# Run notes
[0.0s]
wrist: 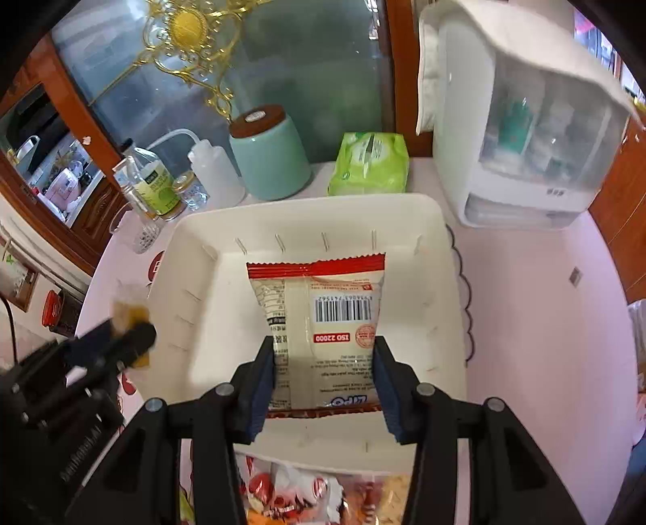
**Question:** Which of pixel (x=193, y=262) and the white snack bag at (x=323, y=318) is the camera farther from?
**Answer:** That would be pixel (x=193, y=262).

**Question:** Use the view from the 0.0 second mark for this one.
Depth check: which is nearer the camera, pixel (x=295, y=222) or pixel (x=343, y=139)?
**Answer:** Going with pixel (x=295, y=222).

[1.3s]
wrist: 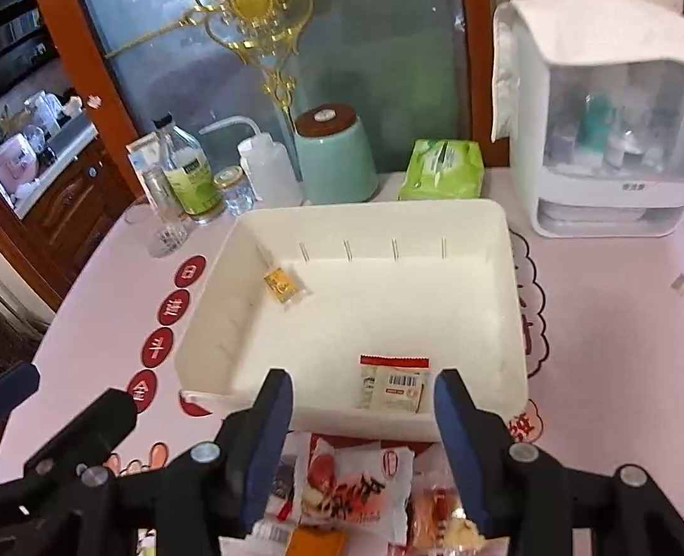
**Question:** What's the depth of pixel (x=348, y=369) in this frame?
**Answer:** It's 391 mm away.

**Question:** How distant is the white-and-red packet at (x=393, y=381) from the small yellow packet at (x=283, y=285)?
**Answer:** roughly 184 mm

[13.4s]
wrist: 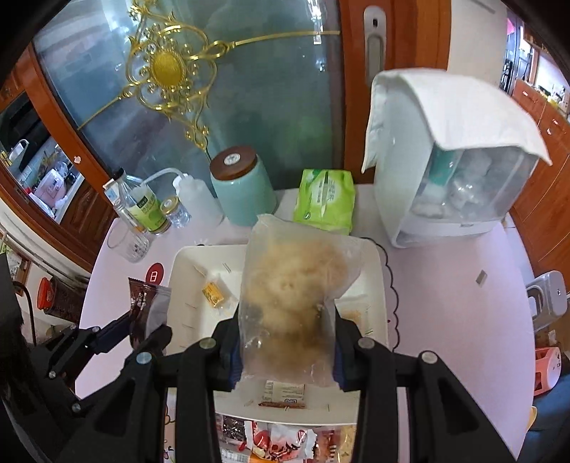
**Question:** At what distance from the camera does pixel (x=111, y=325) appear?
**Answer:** 129 mm from the camera.

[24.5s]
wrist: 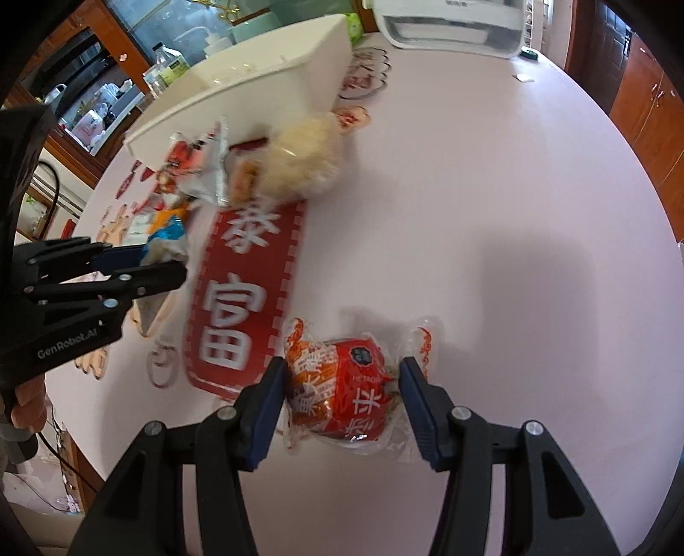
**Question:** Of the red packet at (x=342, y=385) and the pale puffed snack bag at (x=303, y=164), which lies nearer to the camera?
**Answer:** The red packet is closer.

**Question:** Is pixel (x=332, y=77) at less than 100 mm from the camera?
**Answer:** no

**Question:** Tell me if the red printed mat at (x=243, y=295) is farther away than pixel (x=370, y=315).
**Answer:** yes

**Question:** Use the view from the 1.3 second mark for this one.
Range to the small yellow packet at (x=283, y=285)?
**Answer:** About 466 mm.

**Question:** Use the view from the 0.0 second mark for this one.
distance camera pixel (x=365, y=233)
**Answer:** I'd estimate 281 mm.

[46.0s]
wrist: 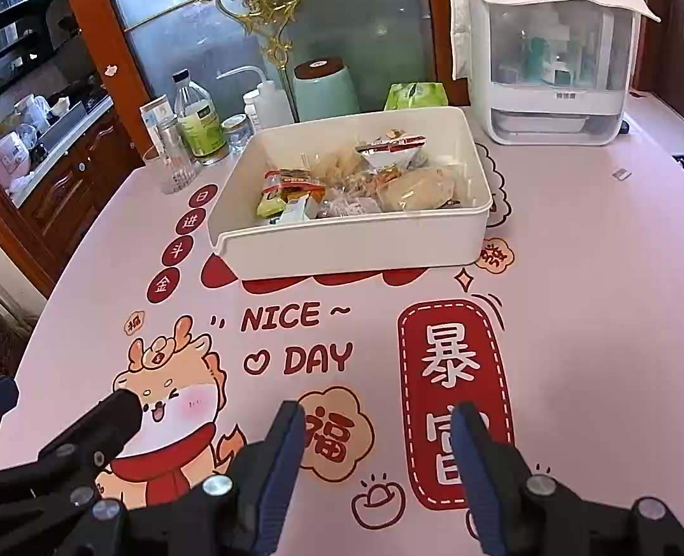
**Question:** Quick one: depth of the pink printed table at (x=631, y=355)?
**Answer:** The camera is 301 mm from the pink printed table at (x=631, y=355).

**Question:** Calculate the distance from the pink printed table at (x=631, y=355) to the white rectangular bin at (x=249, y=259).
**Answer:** It comes to 424 mm.

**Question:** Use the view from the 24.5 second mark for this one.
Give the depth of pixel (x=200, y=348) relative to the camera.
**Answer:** The camera is 177 mm from pixel (x=200, y=348).

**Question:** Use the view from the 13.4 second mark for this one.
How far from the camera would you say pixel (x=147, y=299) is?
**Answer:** Approximately 143 mm.

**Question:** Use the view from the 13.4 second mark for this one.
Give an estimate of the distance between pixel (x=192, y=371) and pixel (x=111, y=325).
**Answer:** Somewhere around 135 mm.

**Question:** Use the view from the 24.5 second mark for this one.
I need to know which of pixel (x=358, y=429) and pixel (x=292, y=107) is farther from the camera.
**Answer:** Looks like pixel (x=292, y=107).

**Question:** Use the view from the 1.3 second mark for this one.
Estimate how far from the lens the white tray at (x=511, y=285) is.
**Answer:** 324 mm from the camera.

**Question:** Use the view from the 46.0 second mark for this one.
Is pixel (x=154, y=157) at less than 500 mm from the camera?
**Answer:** no

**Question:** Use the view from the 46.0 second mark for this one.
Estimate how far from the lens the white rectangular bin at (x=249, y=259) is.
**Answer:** Close to 436 mm.

